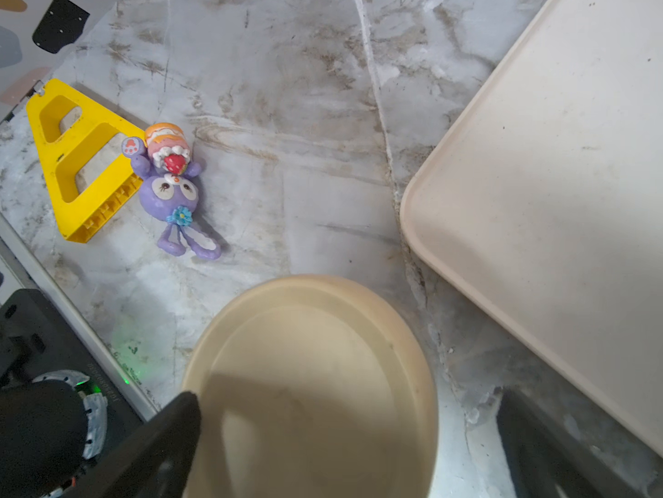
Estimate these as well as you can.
> In which direction and by how much should the end effector translate sideways to align with the beige lid near (309, 379)?
left by 1.3 cm
> In the wrist camera's image, what's the vertical gap between the beige lid near (309, 379) and the gripper's pointing direction?
up by 1.1 cm
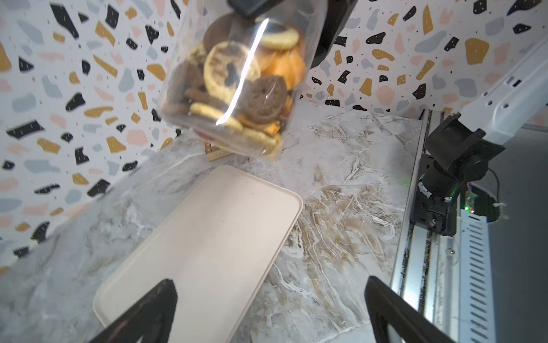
> In which direction and by how much should the end effector translate sideways to align with the beige rectangular tray near (214, 247)?
left by 11.4 cm
> In the wrist camera's image, what's the vertical gap between the jar near (240, 63) and the gripper's pointing direction?
up by 9.3 cm
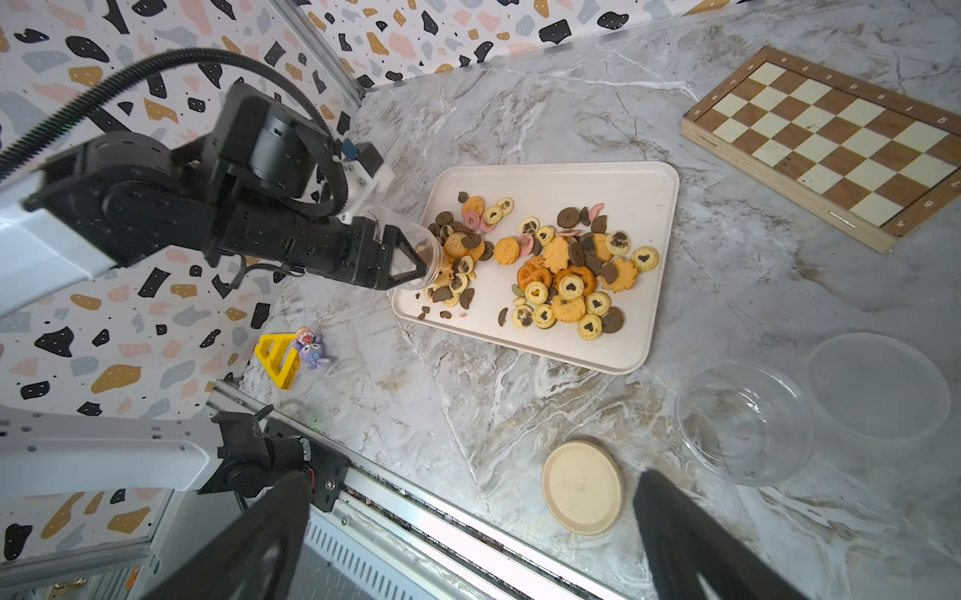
> In which direction and by how much should the end effector translate sideways to align with the beige round lid near (582, 482)?
right by 11.1 cm
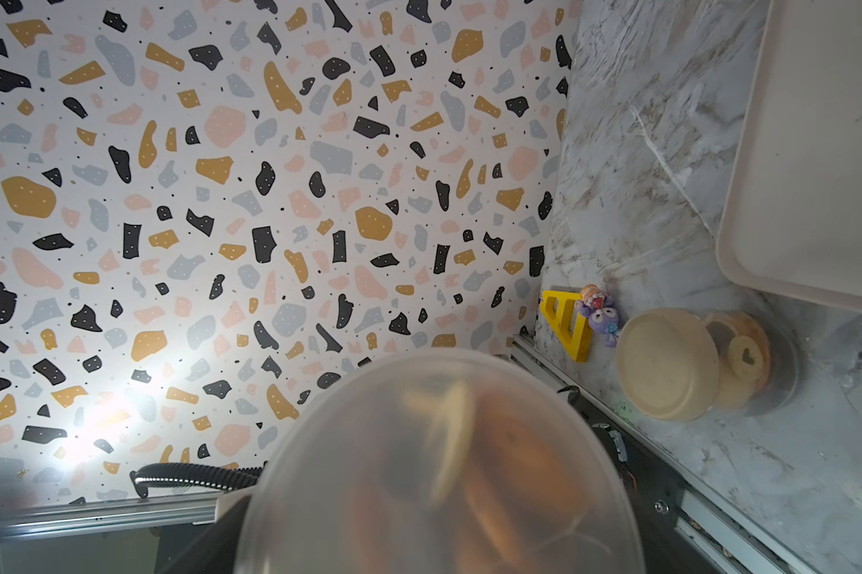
> In which direction and by how much should the end effector translate sideways to align with the frosted round lid near (392, 559)?
left by 1.0 cm
